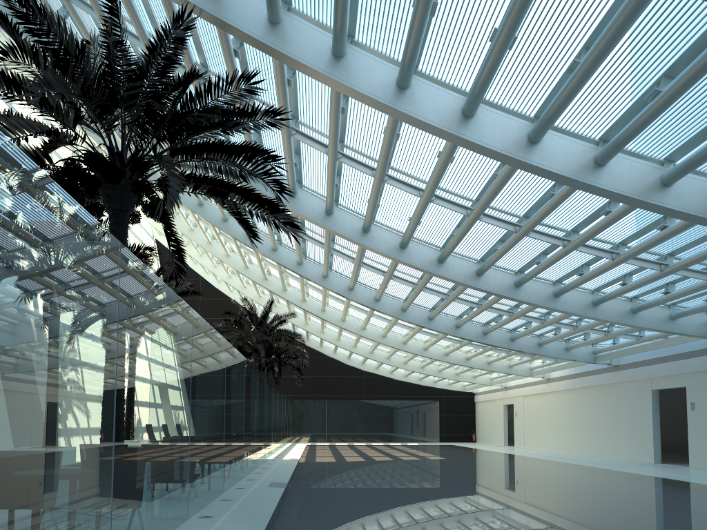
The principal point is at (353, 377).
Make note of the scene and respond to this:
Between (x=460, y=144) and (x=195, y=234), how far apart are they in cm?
1995

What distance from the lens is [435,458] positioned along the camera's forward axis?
21.6 metres

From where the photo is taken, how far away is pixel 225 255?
26120 millimetres

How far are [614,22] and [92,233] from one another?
518 centimetres

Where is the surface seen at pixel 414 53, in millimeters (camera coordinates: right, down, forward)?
(740, -3920, 7292)

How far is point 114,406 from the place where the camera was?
4760mm

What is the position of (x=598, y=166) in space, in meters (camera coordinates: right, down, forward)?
(3.32, -2.85, 8.14)

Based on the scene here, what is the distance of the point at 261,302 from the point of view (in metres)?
32.2

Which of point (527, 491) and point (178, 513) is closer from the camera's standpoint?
point (178, 513)

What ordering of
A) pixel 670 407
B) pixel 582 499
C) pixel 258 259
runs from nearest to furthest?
pixel 582 499 → pixel 258 259 → pixel 670 407

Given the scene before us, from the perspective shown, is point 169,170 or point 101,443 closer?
point 101,443

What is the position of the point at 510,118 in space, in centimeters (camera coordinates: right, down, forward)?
(212, -349, 812)

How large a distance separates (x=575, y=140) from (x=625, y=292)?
568cm

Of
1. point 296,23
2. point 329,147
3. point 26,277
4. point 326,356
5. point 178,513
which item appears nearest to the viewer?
point 26,277

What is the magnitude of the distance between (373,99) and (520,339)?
44.9 feet

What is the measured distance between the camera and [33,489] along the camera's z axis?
3.39 m

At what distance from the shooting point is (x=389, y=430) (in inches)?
1470

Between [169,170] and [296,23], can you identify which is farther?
[296,23]

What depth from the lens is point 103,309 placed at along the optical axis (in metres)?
4.48

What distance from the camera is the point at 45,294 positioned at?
352 centimetres

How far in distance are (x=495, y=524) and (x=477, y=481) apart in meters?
5.73

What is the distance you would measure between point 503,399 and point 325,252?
18956 mm

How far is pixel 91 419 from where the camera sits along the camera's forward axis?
4253mm
